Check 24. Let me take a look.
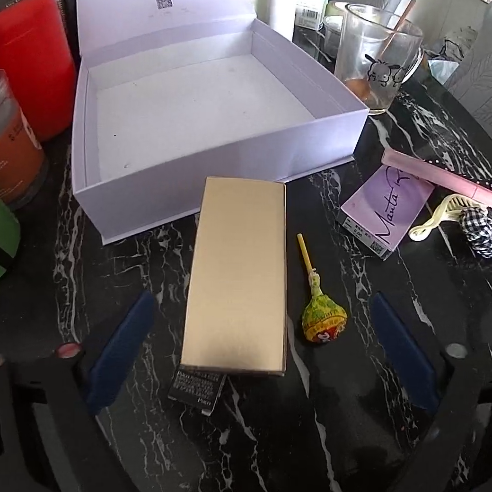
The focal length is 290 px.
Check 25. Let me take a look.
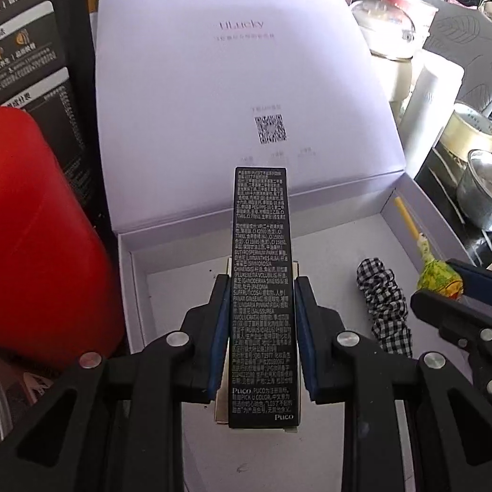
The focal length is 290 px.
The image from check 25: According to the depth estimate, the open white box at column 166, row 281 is 201mm from the camera.
